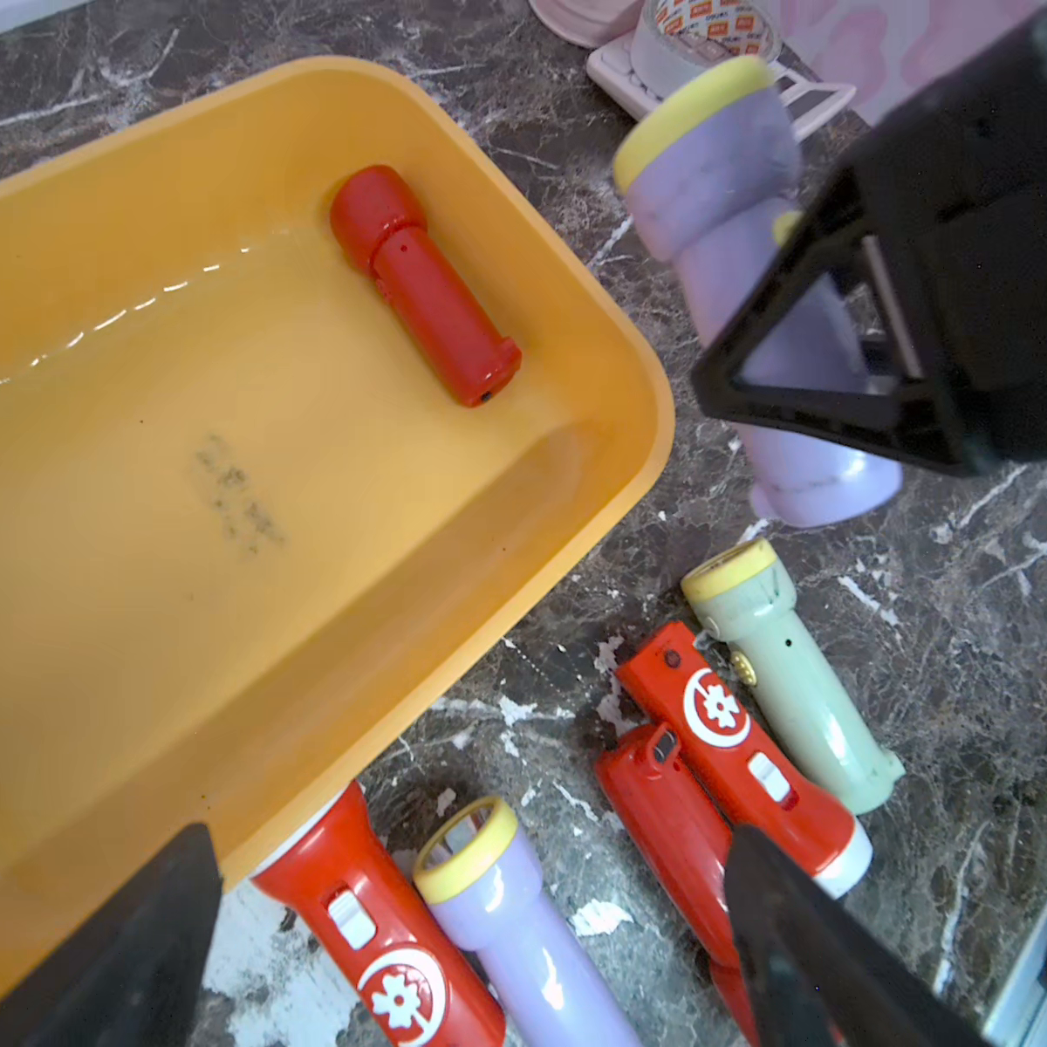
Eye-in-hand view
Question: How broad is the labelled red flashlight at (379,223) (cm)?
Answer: It's about 3.6 centimeters across.

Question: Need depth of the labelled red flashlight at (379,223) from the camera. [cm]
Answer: Approximately 29.7 centimeters.

